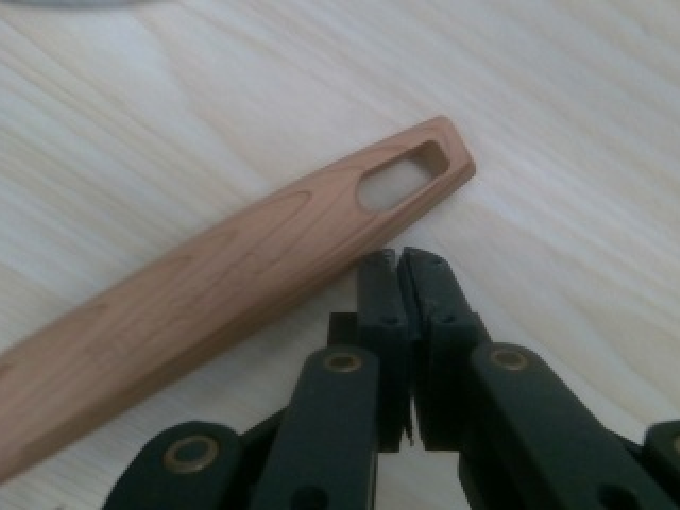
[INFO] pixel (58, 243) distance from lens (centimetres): 11.5
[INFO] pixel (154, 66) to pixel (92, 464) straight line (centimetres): 10.1
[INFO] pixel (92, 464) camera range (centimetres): 12.0
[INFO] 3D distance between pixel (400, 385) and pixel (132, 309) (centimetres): 6.2
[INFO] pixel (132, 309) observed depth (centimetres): 10.2
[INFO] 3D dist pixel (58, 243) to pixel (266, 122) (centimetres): 5.9
